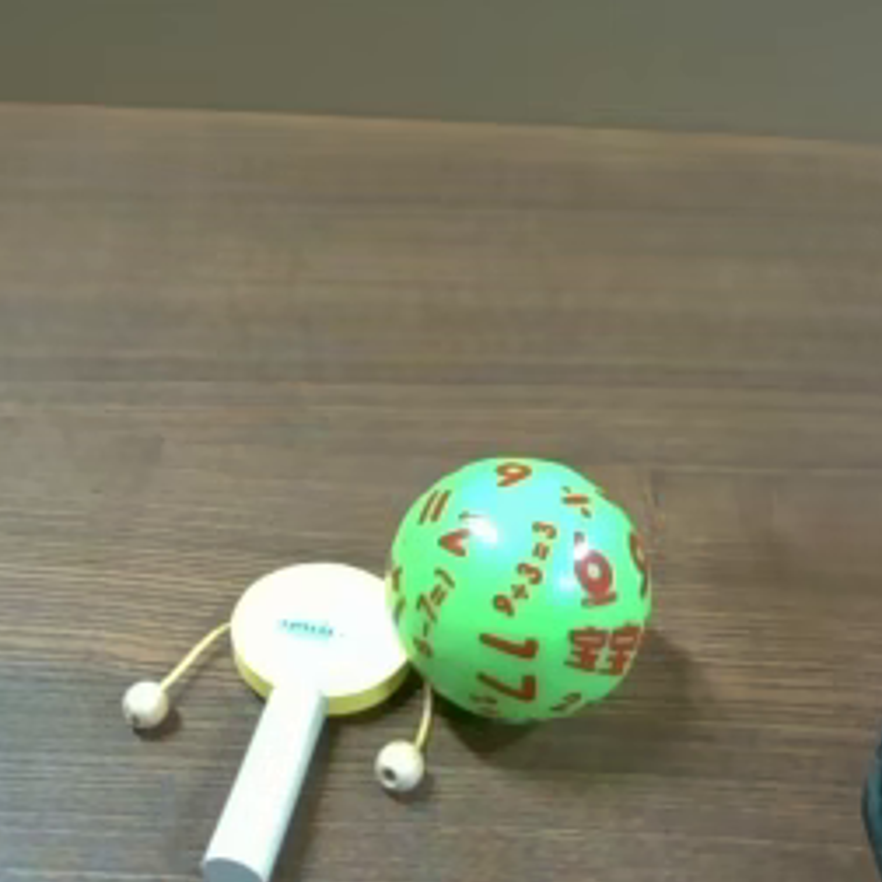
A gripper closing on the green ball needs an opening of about 6.3 cm.
